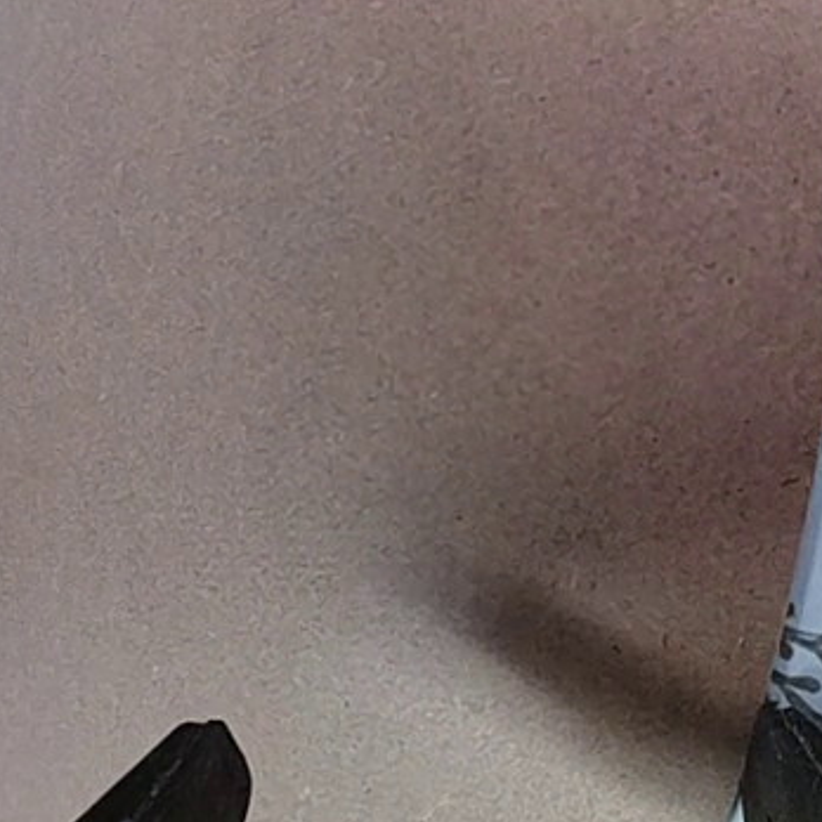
(1) Relative to the gripper's current aim, how far over and up or down is the plain brown backing board at (x=360, y=251)? Measure in inches. Round it.
Solution: left: 1 inch and up: 2 inches
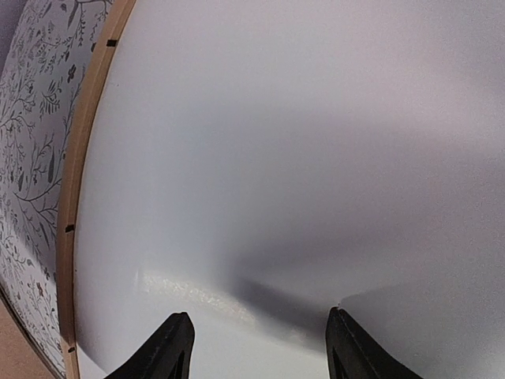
(2) Relative to the gripper's current aim, how far over and up or down is the brown strip at (x=95, y=78)? Measure in inches. Round it.
Solution: left: 4 inches and up: 4 inches
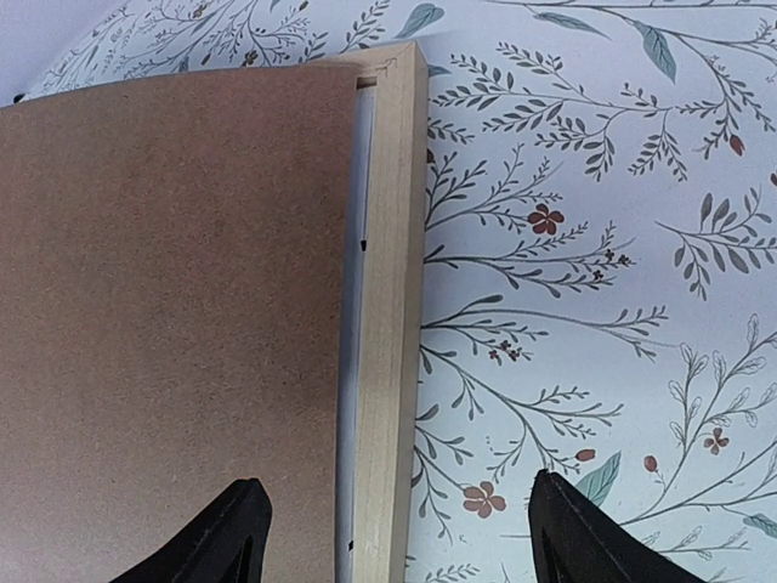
(3) Relative to the gripper's current aim, how far over and up or down is the plain brown backing board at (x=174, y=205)? Measure in inches. Round it.
Solution: left: 4 inches and up: 2 inches
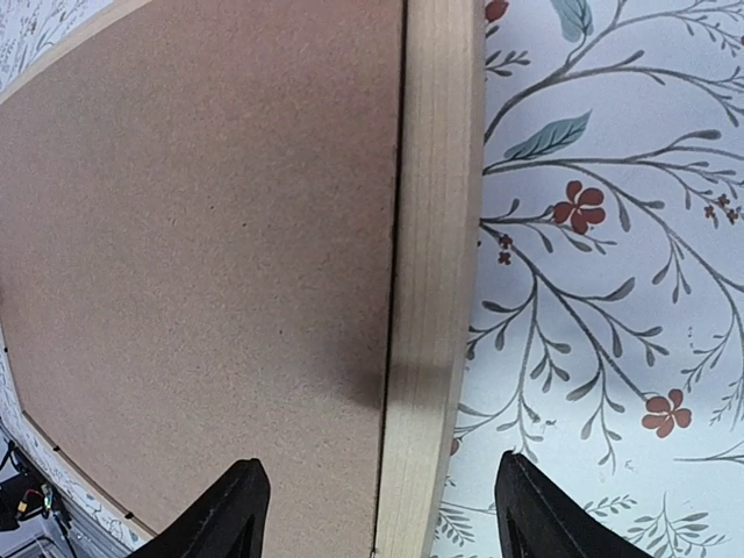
(4) Relative to the gripper's current aim, how far over and up or down is the brown backing board at (x=198, y=177)? Measure in inches. Round it.
Solution: left: 3 inches and up: 2 inches
